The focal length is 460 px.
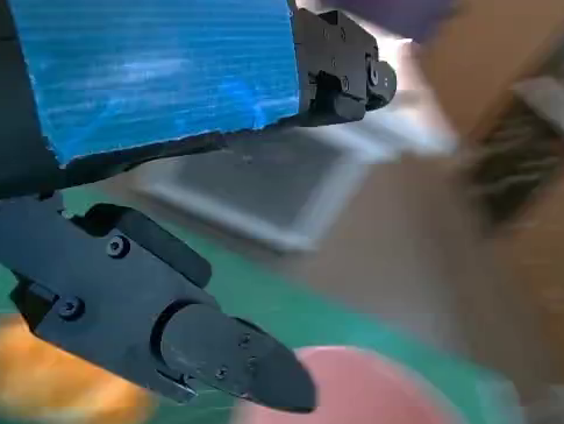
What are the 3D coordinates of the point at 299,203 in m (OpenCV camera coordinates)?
(0.065, -0.032, 1.655)

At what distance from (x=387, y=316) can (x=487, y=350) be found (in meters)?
0.48

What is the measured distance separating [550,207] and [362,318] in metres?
2.30

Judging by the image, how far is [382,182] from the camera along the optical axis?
2.61m

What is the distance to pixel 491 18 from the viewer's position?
10.718ft

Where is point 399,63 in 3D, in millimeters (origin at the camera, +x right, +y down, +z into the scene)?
(369, -466, 1404)

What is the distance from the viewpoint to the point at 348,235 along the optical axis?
6.619ft

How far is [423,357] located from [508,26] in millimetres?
3423

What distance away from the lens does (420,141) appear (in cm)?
106.4

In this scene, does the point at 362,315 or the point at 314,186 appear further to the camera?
the point at 314,186

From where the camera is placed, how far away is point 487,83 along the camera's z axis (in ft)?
11.28

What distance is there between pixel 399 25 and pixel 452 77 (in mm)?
2744

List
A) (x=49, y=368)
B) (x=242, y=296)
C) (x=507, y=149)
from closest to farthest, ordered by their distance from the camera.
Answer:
(x=49, y=368), (x=242, y=296), (x=507, y=149)

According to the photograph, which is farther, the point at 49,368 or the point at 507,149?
the point at 507,149

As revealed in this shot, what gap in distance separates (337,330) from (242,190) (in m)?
1.18

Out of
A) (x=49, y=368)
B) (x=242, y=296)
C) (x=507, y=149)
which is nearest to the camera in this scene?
(x=49, y=368)

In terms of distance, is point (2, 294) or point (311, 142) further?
point (311, 142)

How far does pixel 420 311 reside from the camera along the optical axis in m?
1.83

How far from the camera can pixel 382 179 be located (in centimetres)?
263.5

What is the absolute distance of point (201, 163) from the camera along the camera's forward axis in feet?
5.34

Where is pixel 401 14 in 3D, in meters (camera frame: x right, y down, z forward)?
(0.301, -0.495, 1.117)

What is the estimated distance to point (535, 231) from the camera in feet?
7.93

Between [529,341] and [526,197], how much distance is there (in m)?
0.97
